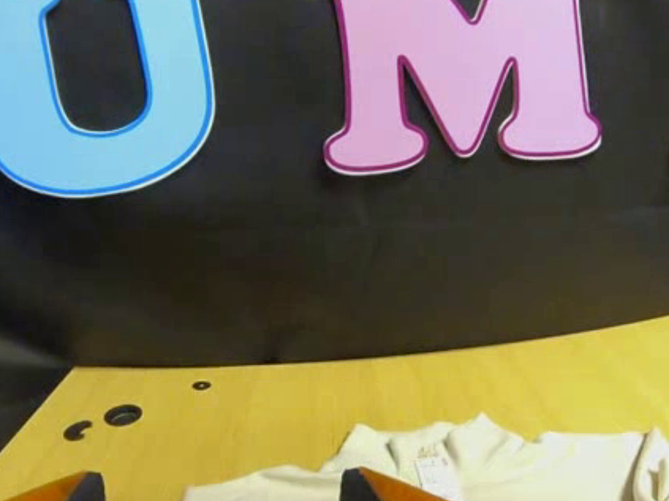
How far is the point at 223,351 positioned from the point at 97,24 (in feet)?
1.698

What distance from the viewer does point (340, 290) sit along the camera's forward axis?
64.9 centimetres

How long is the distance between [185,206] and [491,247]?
0.380 meters

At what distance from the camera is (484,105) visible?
0.532 metres

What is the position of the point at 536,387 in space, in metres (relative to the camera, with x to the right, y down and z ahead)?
(0.282, 0.204, 0.626)

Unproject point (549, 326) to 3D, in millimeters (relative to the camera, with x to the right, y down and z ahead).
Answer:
(325, 123, 701)

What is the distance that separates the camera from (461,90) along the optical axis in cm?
52.5

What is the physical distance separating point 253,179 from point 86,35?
266mm

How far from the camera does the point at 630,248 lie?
2.146 feet

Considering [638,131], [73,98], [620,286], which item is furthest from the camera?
[620,286]

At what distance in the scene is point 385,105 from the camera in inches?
20.89

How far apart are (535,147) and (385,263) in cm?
24.6

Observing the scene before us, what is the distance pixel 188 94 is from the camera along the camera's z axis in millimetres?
499

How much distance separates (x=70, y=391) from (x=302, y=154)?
52.2cm

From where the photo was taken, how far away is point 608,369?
642 millimetres

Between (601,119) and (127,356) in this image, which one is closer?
(601,119)

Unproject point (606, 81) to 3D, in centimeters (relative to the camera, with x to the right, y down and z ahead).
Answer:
(35.2, -23.1, 53.5)

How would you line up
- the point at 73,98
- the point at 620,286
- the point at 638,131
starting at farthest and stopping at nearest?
the point at 620,286, the point at 638,131, the point at 73,98

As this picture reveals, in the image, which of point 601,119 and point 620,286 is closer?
point 601,119

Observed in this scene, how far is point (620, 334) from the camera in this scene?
2.393 feet

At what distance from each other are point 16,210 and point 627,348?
903mm

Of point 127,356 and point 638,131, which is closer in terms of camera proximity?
point 638,131

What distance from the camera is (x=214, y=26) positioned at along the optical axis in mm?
475
